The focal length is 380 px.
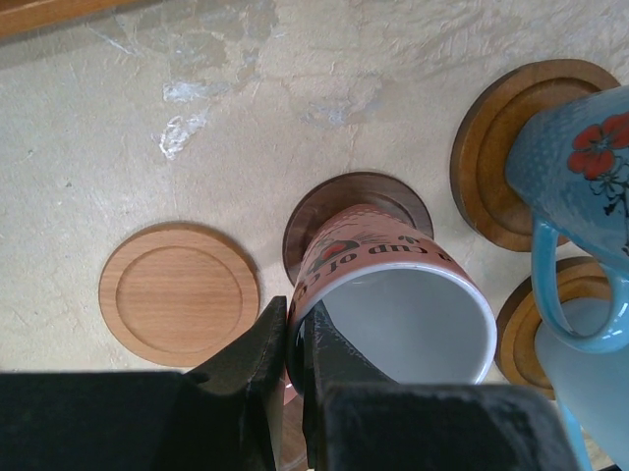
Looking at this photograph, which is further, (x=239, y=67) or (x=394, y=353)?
(x=239, y=67)

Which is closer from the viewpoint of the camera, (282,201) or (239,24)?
(239,24)

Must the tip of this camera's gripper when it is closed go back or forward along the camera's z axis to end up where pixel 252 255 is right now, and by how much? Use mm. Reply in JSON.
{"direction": "forward", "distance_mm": 75}

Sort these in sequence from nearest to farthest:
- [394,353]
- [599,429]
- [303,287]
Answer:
[303,287] < [394,353] < [599,429]

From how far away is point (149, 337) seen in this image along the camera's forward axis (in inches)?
8.87

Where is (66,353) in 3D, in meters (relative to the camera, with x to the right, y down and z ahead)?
(-0.152, 0.069, 0.227)

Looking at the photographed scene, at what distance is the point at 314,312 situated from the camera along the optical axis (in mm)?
119

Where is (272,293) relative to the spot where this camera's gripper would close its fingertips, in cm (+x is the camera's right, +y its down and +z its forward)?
(-2.0, 0.9, 8.4)

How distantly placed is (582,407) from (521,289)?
2.92 inches

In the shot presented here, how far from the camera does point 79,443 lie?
30 mm

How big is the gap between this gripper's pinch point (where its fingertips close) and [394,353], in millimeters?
48

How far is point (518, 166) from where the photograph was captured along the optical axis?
0.656 ft

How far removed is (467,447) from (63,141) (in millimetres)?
224

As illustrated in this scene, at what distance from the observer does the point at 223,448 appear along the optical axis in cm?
5.0

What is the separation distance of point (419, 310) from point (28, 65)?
21.2cm

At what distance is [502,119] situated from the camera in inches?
8.20

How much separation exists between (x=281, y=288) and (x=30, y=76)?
166mm

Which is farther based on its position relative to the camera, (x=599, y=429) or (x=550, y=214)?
(x=599, y=429)

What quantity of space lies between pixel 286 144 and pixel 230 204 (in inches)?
1.78

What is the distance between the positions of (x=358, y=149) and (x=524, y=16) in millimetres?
112

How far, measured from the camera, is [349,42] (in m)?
0.194

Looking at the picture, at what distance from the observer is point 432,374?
144 mm

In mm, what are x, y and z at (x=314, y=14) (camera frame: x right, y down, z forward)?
(-3, -111, 187)

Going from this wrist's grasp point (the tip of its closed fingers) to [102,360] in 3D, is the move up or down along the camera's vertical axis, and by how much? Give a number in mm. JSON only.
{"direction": "down", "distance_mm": 50}

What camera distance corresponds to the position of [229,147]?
7.96 inches

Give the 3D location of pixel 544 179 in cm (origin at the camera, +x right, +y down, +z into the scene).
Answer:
(10.2, -2.7, 17.2)

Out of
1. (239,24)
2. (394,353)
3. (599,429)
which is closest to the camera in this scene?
(394,353)
